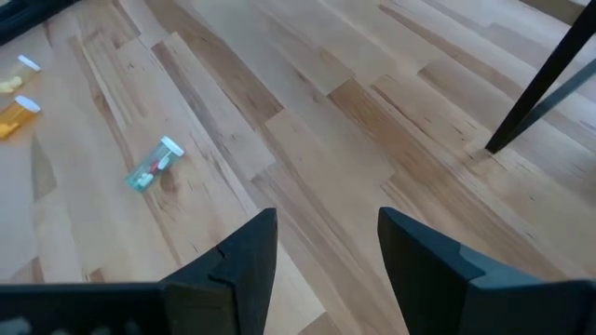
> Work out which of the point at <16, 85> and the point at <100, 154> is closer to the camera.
Pretty sure it's the point at <100, 154>.
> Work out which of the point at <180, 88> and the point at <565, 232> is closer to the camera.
Pretty sure it's the point at <565, 232>.
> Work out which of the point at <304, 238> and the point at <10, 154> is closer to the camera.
Pretty sure it's the point at <304, 238>.
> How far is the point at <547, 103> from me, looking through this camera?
28.8 cm, roughly.
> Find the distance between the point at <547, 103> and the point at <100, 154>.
~49.2 cm
